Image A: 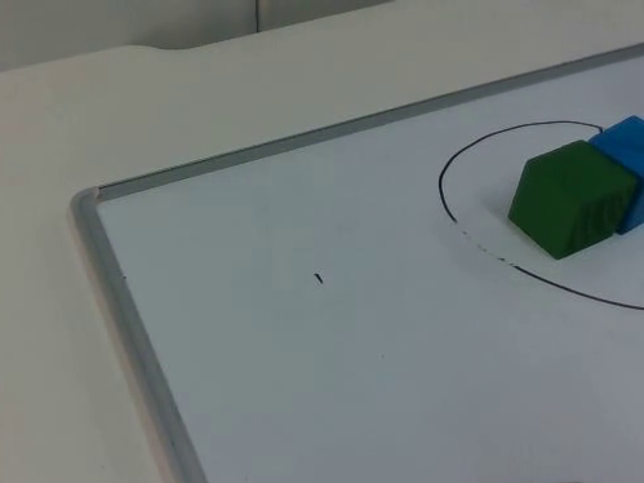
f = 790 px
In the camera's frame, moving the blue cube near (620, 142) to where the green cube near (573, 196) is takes 4.4 centimeters to the left, 4.1 centimeters down and 3.0 centimeters back.
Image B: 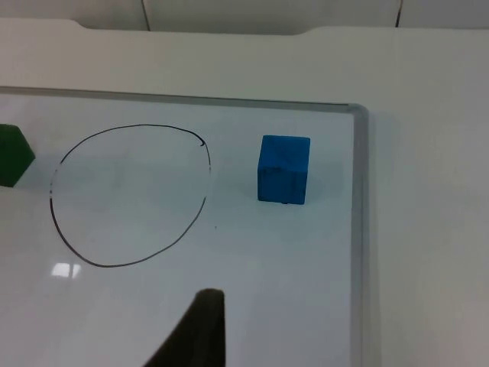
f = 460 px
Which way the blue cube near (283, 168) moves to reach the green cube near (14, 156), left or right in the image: left.
